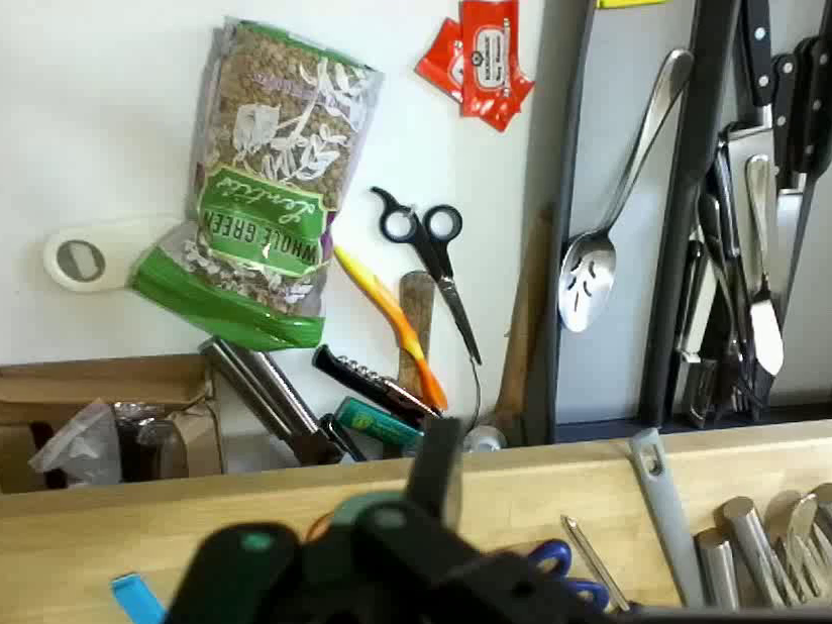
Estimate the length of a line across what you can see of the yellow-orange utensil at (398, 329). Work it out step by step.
Actual size ~ 15.1 cm
Opposite edges: (351, 254), (446, 406)
Size in pixels = sqrt((446 - 351)**2 + (406 - 254)**2) = 179 px
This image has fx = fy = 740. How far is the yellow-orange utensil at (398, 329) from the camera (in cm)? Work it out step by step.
Depth = focal length * actual size / size in pixels = 740 * 15.1 / 179 = 62.4 cm
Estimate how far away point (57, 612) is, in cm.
42.8
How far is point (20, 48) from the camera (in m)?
0.46
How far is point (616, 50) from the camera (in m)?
0.53
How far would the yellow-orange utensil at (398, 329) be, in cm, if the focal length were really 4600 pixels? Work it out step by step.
Depth = focal length * actual size / size in pixels = 4600 * 15.1 / 179 = 388.0 cm
